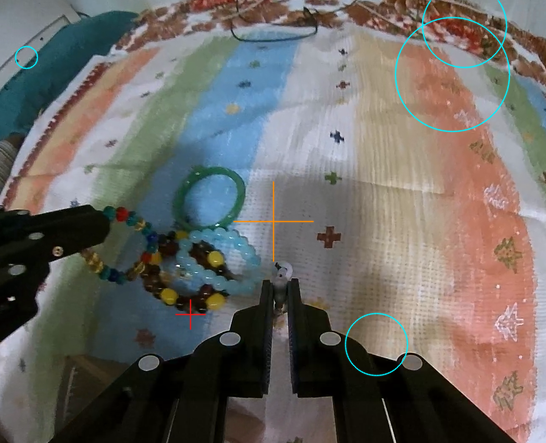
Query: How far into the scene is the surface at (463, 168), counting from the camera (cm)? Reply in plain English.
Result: Somewhere near 22.9 centimetres.
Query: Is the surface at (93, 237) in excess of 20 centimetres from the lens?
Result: No
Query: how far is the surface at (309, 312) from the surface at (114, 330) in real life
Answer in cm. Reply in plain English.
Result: Roughly 20.3 centimetres in a straight line.
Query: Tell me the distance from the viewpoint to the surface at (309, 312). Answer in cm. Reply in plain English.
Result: I'd estimate 9.6 centimetres.
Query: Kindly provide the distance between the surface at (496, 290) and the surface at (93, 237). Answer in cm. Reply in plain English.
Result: It's about 30.6 centimetres.
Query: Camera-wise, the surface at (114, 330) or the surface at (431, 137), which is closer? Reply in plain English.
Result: Looks like the surface at (114, 330).
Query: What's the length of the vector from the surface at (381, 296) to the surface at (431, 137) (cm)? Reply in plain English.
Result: ~20.0 centimetres
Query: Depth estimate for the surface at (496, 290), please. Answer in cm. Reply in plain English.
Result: Approximately 16.6 centimetres.
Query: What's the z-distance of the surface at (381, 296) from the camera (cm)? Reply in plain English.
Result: Looks like 18.3 centimetres.
